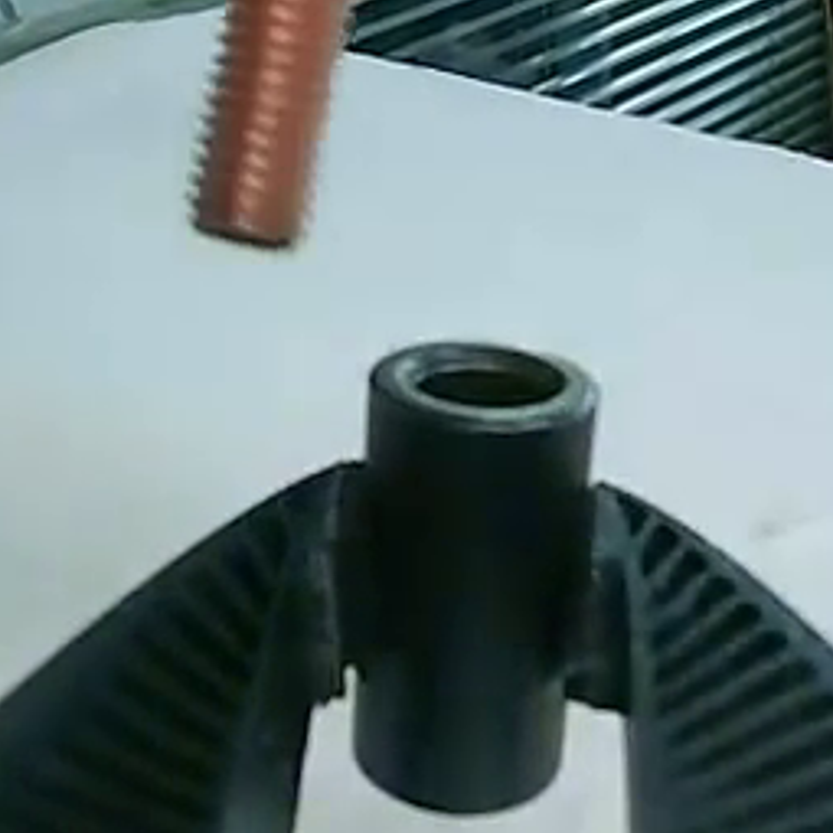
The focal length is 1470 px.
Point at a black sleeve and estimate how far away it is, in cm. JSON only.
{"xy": [478, 478], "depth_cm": 12.1}
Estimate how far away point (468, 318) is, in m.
0.469
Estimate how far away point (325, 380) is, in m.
0.440
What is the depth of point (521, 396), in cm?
13.3
